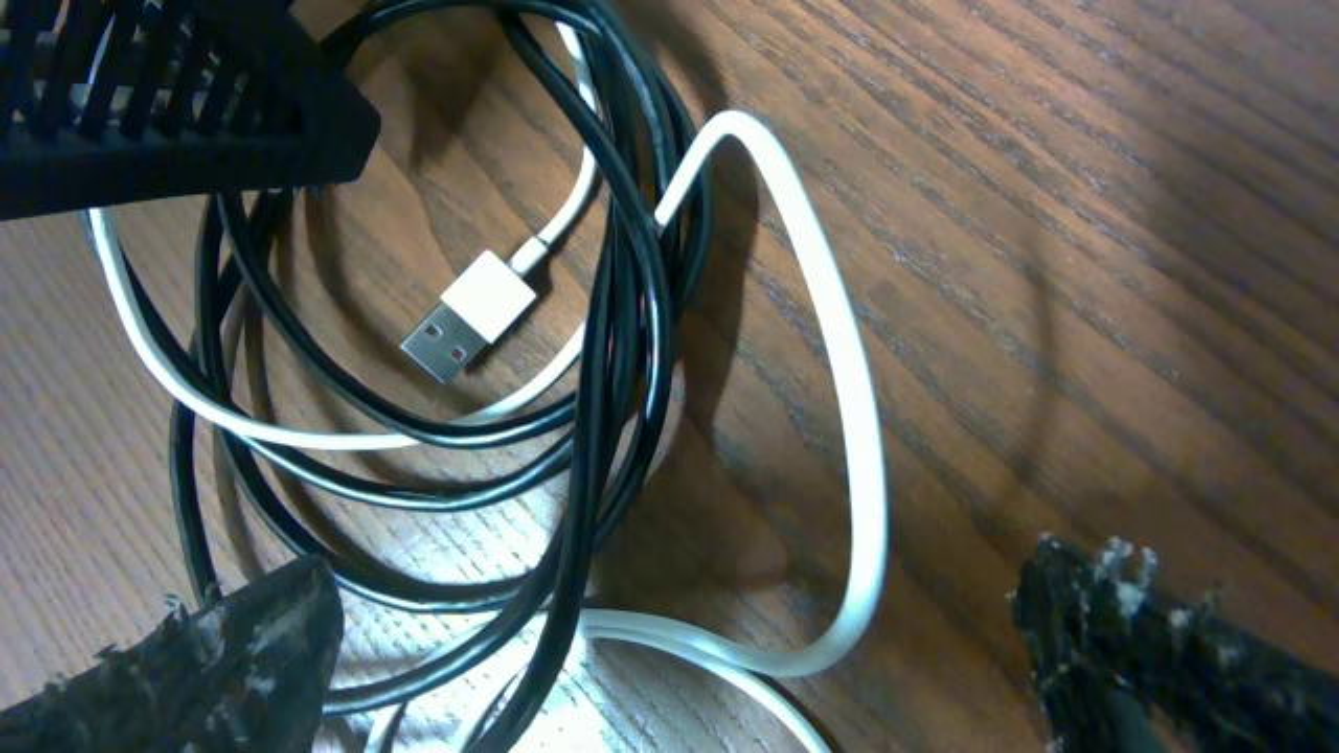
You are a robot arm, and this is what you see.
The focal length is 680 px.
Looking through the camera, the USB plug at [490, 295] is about 13.9 cm away.
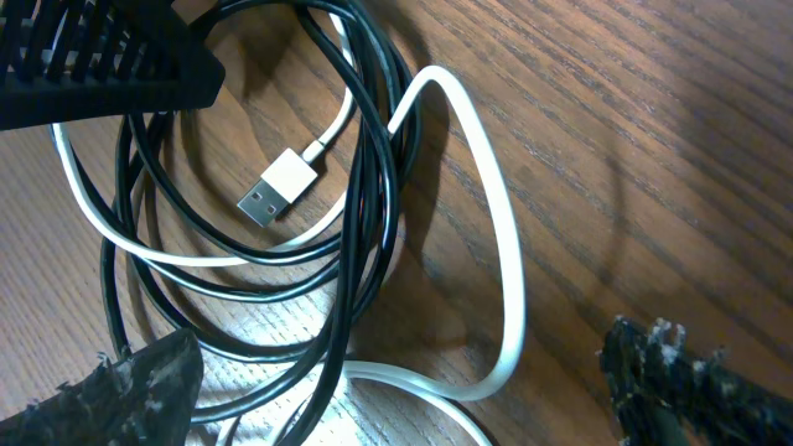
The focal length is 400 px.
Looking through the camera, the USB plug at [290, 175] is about 13.9 cm away.
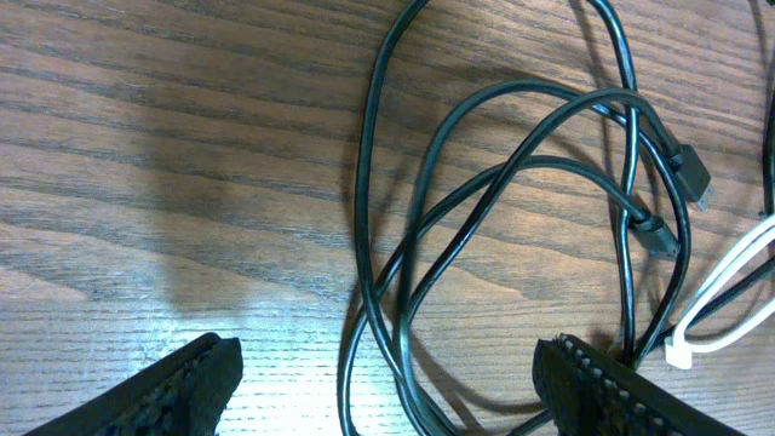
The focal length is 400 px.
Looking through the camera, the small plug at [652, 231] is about 17.5 cm away.
